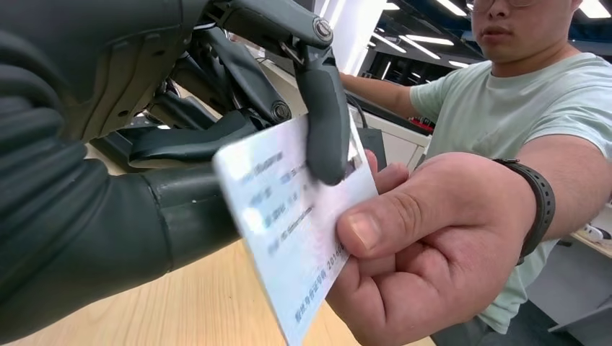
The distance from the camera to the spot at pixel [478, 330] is 0.610 meters.
